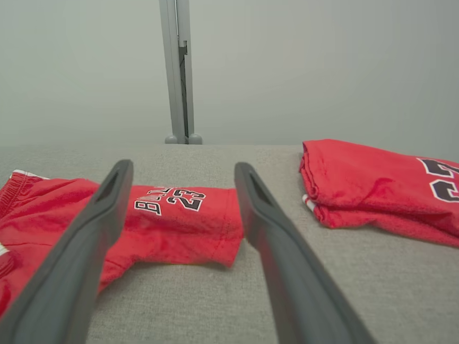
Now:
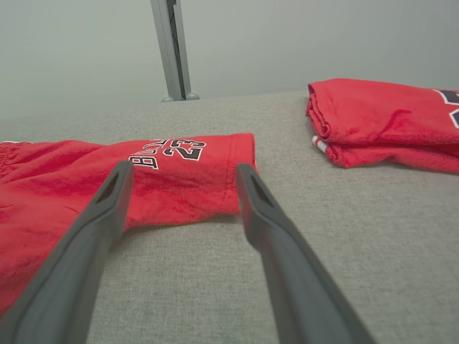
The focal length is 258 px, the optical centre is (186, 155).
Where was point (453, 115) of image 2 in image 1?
[433, 185]
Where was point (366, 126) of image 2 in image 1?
[352, 191]
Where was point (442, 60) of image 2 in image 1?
[432, 123]
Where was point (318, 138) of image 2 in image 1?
[307, 198]
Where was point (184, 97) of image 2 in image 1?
[187, 136]
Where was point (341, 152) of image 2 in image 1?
[327, 213]
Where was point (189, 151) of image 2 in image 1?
[190, 201]
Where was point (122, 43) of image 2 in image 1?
[135, 84]
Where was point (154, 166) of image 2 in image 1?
[158, 212]
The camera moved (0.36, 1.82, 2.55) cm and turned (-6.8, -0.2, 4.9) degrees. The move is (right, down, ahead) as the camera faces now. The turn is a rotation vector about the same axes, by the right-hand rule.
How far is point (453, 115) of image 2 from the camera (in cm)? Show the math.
Same point in image 1: (433, 185)
Lens distortion: too large to triangulate
Estimated depth: about 25.2 cm
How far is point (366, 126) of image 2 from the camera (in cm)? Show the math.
Same point in image 1: (352, 191)
Lens distortion: small
Without the rotation = (352, 191) rotated by (6.8, 0.2, -4.9) degrees = (353, 146)
Disparity in y = 146 - 126 = 20 px
Pixels from centre = 146 - 155 = -9 px
Depth = (focal length * move down - pixels from centre * move ahead) / disparity = (258 * 1.82 - (-9) * 2.55) / 20 = (469.56 - (-22.95)) / 20 = 492.51 / 20 = 24.6 cm
